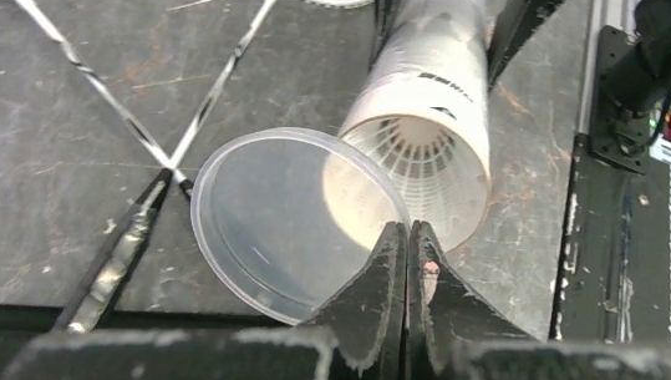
If I'm looking through this camera, how far away is the surface at (446, 274)? I need it in centimetres. Round it. Number only.
10
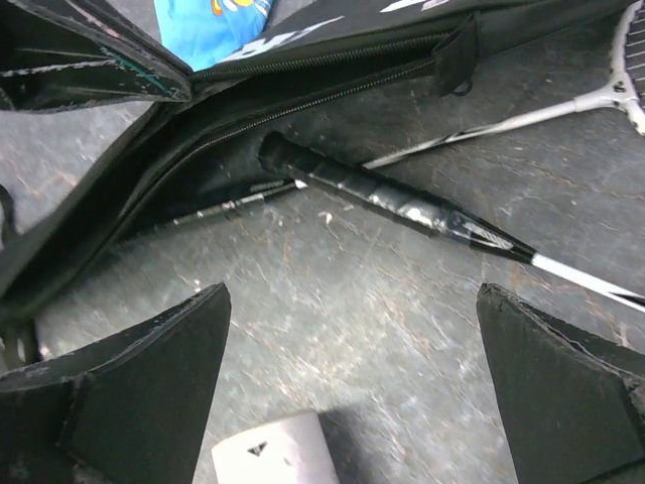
If I'm looking through this camera, how far away is the surface at (274, 241)? I need it in centimetres. Round it. Number only.
35
